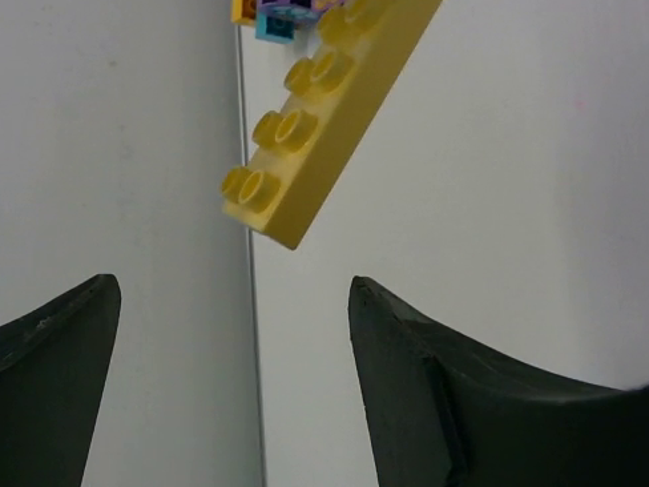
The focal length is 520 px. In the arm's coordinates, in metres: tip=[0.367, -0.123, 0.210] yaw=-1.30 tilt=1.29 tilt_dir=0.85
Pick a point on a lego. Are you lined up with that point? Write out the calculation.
Lego: pixel (338, 88)
Spot straight below the gripper: (628, 274)
Error right in the picture: about 0.041 m, after correcting for the viewing angle (in raw pixels, the point is left of the landing spot)
Error up in the picture: about 0.047 m
Picture right, in the arm's axes = (cos(yaw), sin(yaw)) = (cos(-1.30), sin(-1.30)) = (0.267, -0.964)
Picture up, in the arm's axes = (-sin(yaw), cos(yaw)) = (0.964, 0.267)
Move = error right * picture right + error up * picture up = 0.041 * (0.267, -0.964) + 0.047 * (0.964, 0.267) = (0.056, -0.027) m
New position = tip + move = (0.367, -0.123) + (0.056, -0.027) = (0.423, -0.150) m
Length of the move = sqrt(0.056^2 + (-0.027)^2) = 0.062 m
Lined up (within 0.02 m)? 0.062 >= 0.02, so no
